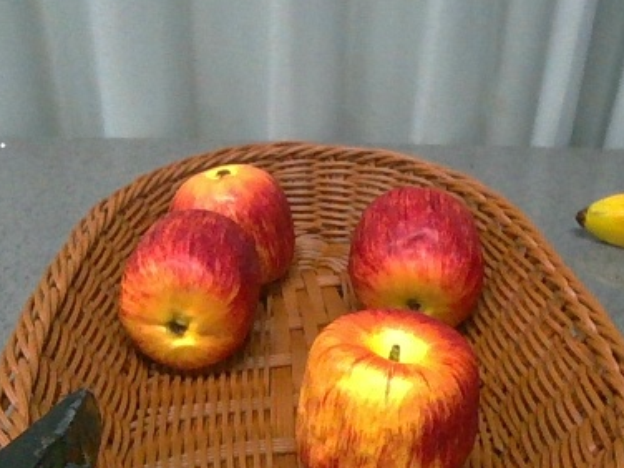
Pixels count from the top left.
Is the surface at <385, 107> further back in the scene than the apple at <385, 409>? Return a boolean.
True
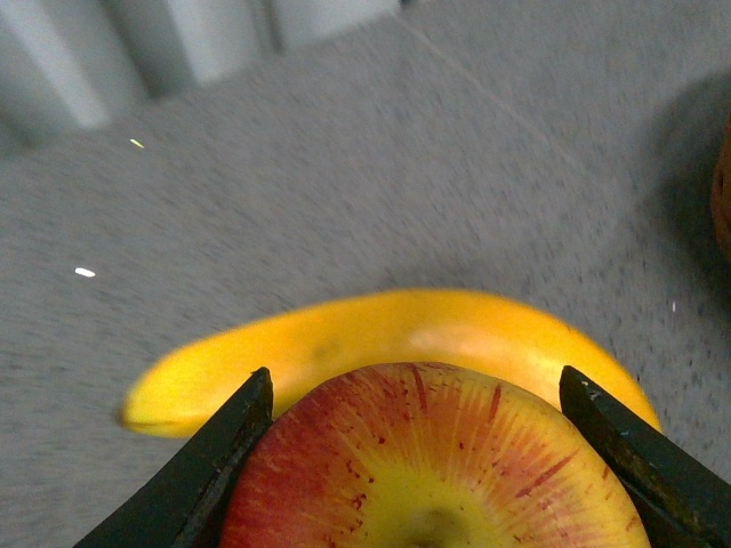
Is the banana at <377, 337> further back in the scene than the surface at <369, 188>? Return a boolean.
False
